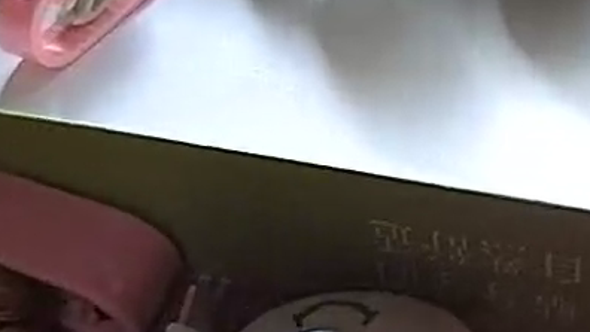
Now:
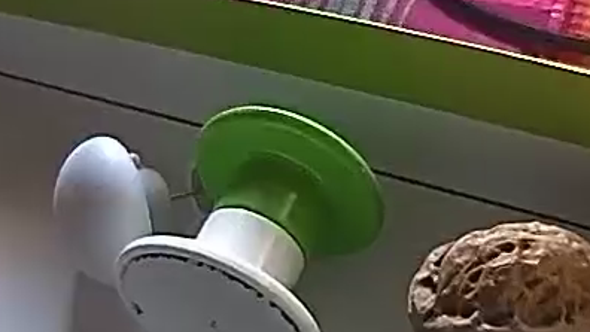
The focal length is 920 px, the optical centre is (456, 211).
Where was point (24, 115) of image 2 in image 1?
out of view
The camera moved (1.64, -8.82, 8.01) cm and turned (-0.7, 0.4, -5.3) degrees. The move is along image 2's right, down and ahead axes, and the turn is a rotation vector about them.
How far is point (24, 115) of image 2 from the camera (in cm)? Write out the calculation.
In image 1: out of view, so can't triangulate
Estimated depth ≈ 18.3 cm
